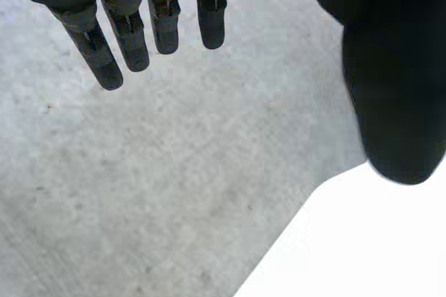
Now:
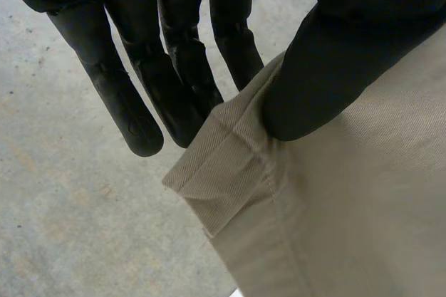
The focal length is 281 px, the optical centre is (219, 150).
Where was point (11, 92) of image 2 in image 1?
out of view
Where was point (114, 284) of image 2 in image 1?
out of view
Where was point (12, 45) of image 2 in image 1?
out of view
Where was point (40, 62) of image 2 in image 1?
out of view
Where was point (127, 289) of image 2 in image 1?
out of view
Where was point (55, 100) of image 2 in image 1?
out of view
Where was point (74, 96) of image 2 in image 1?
out of view
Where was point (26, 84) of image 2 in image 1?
out of view
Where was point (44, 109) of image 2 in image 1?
out of view
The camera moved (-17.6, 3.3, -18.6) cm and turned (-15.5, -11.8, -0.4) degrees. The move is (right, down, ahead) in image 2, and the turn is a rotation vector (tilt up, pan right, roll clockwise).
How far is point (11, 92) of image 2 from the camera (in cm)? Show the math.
Match in image 1: out of view, so can't triangulate
Depth ≈ 67.6 cm
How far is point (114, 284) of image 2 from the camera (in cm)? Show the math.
Match in image 1: out of view, so can't triangulate
Depth ≈ 66.3 cm
